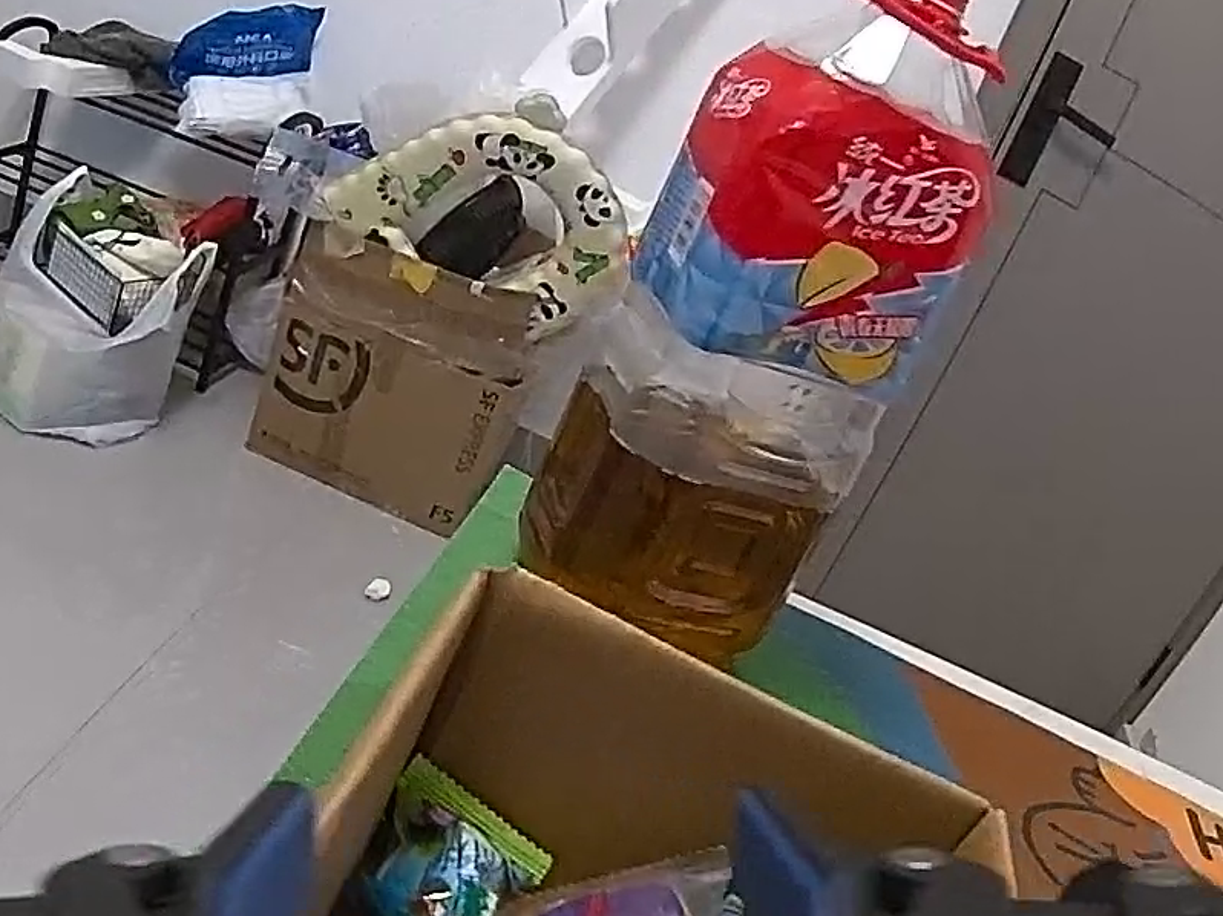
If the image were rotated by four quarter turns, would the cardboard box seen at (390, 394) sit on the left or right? left
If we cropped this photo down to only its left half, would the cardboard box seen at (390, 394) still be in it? yes
